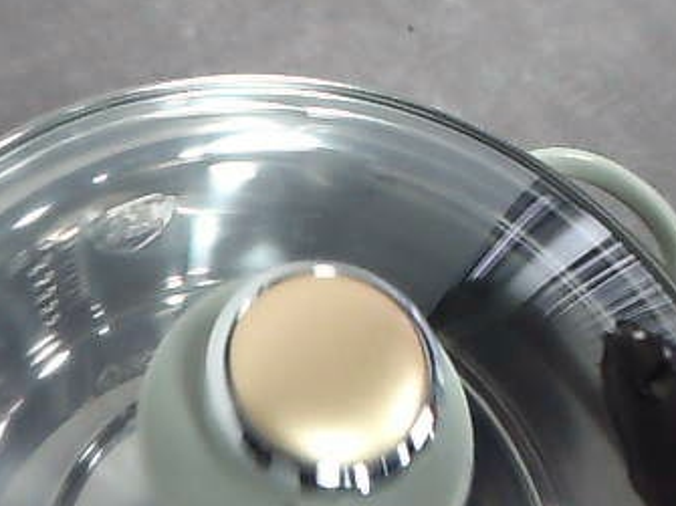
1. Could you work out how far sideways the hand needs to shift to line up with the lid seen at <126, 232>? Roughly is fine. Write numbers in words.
left by five centimetres
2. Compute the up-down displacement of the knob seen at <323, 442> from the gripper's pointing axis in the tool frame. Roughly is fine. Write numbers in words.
down by four centimetres
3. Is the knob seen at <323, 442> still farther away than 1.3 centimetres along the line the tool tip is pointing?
yes
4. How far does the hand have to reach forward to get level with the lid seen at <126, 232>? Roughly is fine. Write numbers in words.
fourteen centimetres
